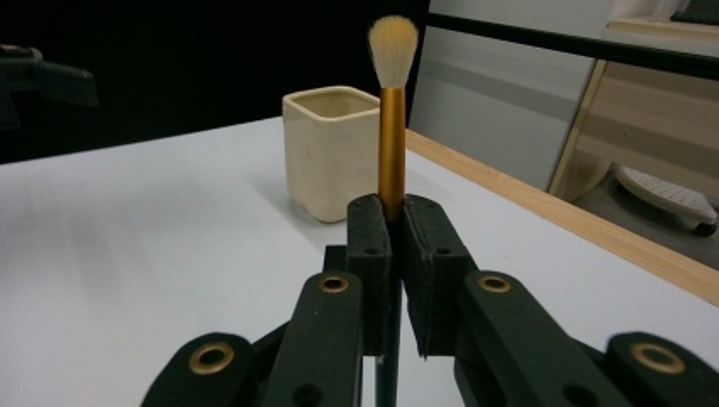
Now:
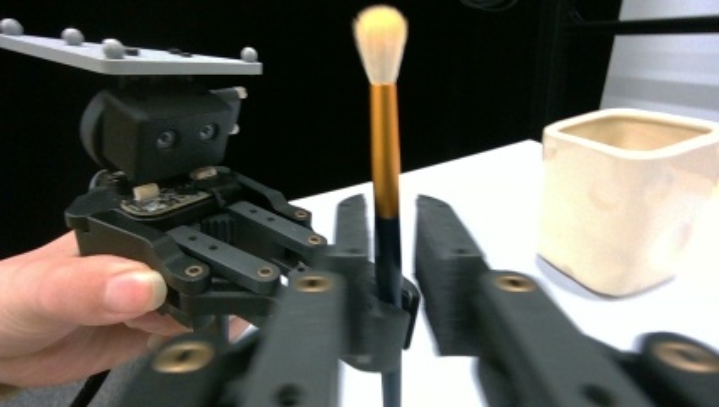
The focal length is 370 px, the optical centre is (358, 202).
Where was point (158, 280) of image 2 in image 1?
out of view
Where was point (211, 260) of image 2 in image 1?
out of view
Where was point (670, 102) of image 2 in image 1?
[463, 87]
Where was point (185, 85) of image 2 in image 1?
out of view
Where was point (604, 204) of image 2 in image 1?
[312, 155]
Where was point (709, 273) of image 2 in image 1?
hidden
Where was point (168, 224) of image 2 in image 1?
out of view
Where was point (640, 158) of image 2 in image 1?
[325, 122]
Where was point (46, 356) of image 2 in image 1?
out of view
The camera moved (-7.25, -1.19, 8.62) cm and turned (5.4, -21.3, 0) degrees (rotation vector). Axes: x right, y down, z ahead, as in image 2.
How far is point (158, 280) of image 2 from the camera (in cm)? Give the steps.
Match in image 1: out of view, so can't triangulate
Depth ≈ 12.3 cm
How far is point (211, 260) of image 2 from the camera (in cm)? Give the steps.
Match in image 1: out of view, so can't triangulate
Depth ≈ 12.6 cm
